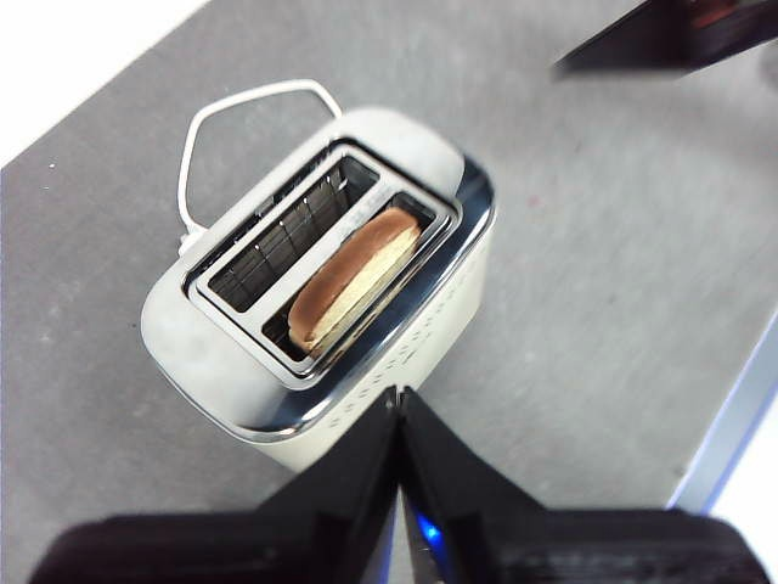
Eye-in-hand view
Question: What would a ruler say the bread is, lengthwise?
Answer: 4.5 in

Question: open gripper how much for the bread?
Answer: 1.5 in

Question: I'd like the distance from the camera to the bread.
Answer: 14.2 in

